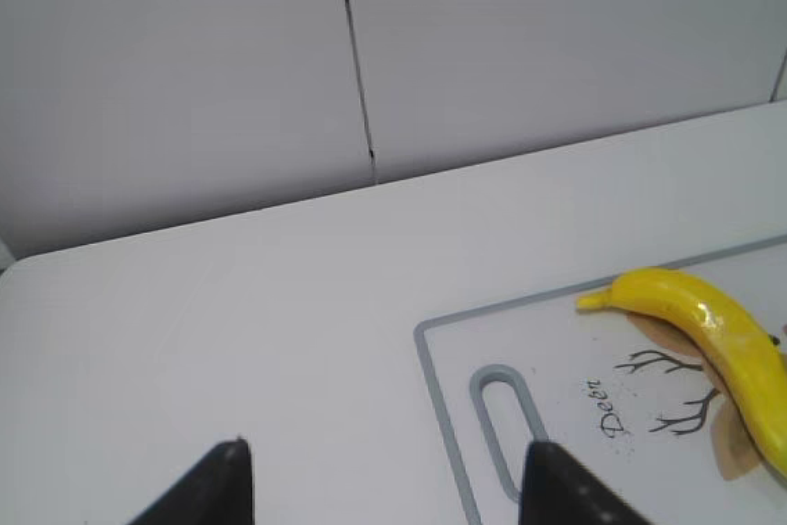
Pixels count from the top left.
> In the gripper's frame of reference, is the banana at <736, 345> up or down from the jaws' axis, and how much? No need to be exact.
Down 10 centimeters
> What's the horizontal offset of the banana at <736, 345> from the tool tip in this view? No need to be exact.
Right 23 centimeters
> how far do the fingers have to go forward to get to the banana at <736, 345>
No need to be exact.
31 centimeters
